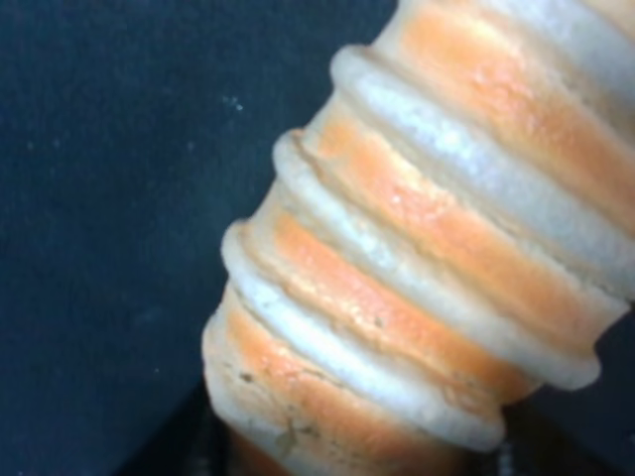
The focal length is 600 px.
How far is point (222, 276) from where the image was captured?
0.381 feet

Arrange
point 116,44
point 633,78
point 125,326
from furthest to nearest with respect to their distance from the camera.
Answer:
1. point 125,326
2. point 116,44
3. point 633,78

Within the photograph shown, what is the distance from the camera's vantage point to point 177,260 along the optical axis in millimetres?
114

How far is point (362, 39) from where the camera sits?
101 mm

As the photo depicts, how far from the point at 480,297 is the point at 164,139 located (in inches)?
2.39

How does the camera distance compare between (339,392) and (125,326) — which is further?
(125,326)

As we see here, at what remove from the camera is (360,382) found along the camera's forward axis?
80 millimetres

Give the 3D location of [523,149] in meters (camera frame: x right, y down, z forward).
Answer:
(0.026, -0.012, 0.075)

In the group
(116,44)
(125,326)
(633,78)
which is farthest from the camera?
(125,326)

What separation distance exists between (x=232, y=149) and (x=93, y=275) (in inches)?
1.44

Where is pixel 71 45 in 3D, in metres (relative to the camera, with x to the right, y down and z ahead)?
(-0.040, -0.032, 0.099)

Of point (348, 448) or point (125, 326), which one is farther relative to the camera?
point (125, 326)

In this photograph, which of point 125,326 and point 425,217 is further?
point 125,326

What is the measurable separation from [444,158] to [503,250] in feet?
0.047

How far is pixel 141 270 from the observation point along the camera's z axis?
11.5 centimetres

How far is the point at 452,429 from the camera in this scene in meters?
0.080

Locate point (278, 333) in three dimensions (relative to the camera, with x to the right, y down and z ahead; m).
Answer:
(-0.005, 0.013, 0.084)

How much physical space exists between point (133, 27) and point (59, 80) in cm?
1.6

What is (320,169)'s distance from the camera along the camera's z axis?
86 millimetres

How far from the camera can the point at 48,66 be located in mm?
100

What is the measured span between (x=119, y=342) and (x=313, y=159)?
0.199 feet

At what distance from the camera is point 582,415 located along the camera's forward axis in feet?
0.443
